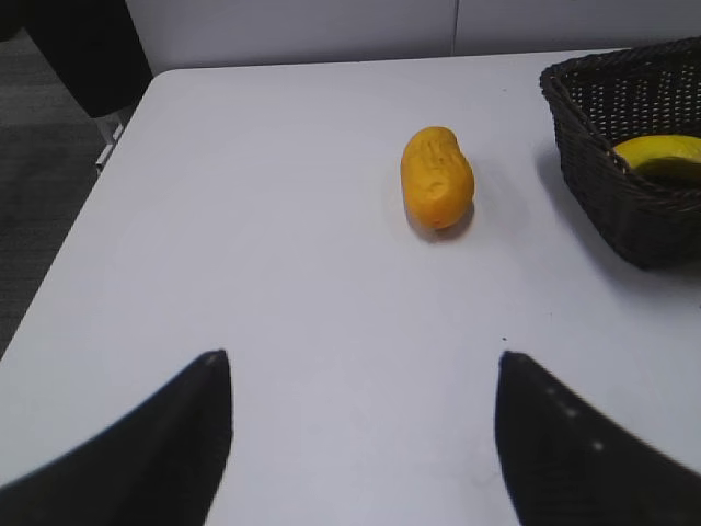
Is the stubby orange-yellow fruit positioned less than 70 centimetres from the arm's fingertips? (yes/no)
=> yes
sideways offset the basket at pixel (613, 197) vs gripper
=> right 18.6 centimetres
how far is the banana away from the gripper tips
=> 43.3 centimetres
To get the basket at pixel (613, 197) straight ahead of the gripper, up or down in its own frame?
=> down
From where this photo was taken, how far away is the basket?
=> 39.6 centimetres
